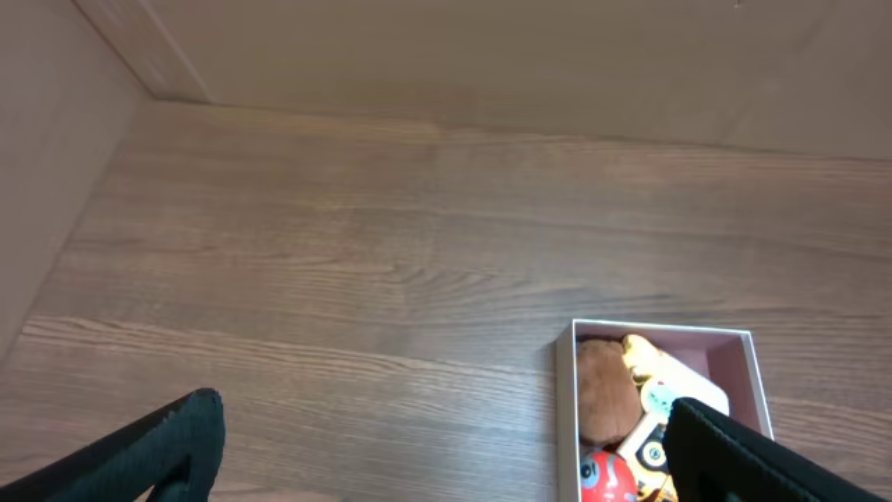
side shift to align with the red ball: 0.16 metres to the right
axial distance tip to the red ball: 0.22 metres
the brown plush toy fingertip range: 0.43 metres
